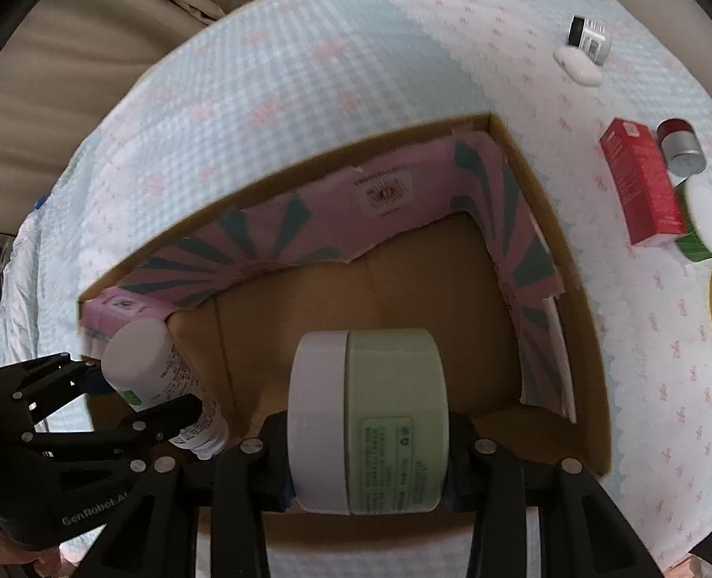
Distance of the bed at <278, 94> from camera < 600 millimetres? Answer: yes
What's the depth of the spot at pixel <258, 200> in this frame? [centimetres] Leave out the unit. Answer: 14.0
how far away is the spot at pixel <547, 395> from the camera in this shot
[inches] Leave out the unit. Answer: 4.7
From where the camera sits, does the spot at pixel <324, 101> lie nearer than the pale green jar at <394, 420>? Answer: no
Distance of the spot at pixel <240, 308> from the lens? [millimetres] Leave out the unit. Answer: 218
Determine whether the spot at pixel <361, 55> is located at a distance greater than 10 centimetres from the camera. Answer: yes
